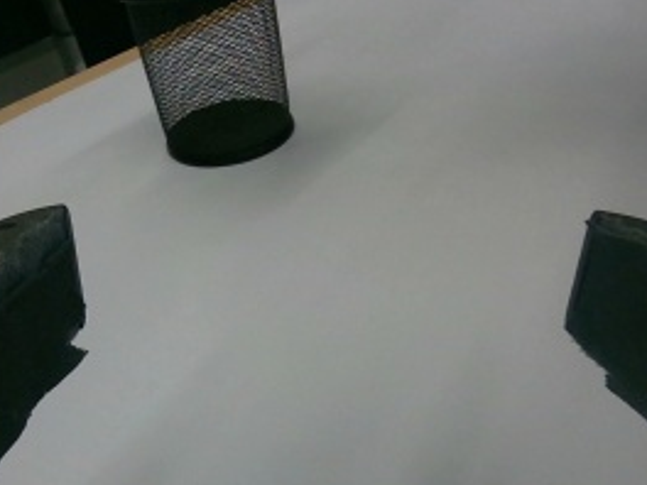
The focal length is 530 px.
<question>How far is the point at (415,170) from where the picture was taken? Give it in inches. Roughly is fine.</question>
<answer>11 inches.</answer>
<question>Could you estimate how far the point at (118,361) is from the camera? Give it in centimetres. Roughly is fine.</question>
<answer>It's 20 centimetres away.</answer>
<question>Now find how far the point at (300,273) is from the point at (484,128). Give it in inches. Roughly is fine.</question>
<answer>It comes to 6 inches.</answer>
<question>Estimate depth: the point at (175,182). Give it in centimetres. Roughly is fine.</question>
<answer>The depth is 31 centimetres.</answer>
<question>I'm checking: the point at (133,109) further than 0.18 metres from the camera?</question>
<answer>yes</answer>
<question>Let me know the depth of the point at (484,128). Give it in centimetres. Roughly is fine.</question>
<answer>32 centimetres or so.</answer>
